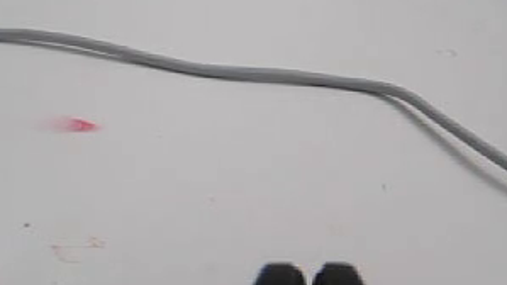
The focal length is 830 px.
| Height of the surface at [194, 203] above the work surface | 0 millimetres |
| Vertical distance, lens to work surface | 269 millimetres |
